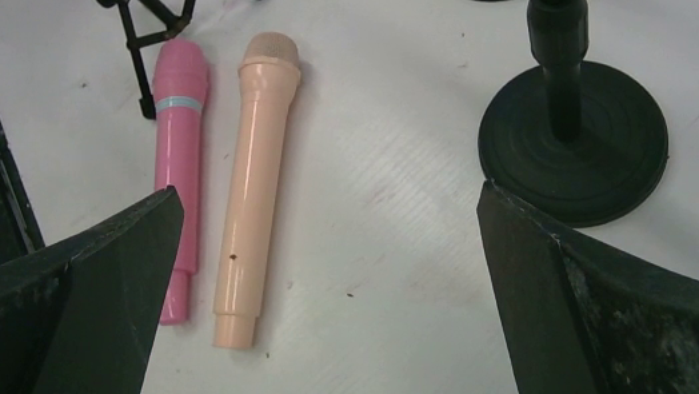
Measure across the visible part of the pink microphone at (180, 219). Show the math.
Real size: about 23.3 cm
Edges: (180, 39), (180, 322)
Apparent size = 322 - 39 = 283 px
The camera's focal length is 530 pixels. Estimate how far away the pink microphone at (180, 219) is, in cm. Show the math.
Depth = focal length * real size / apparent size = 530 * 23.3 / 283 = 43.6 cm
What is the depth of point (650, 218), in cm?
29.5
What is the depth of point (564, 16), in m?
0.208
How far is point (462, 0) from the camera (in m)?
0.410
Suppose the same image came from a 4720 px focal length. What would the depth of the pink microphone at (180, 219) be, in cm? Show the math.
Depth = focal length * real size / apparent size = 4720 * 23.3 / 283 = 388.6 cm
